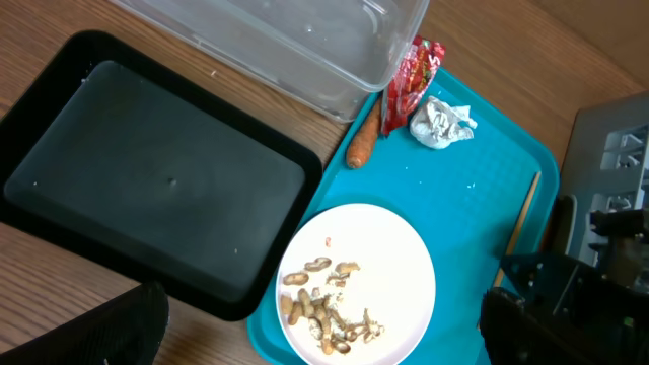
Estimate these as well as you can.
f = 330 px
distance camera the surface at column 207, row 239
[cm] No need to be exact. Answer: 34 cm, roughly.
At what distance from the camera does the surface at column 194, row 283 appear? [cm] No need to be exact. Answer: That's 33 cm.
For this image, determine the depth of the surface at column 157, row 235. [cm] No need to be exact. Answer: 33 cm.
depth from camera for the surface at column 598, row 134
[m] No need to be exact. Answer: 0.47 m or so.
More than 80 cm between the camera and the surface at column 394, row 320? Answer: No.
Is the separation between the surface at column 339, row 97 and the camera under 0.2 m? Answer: No.
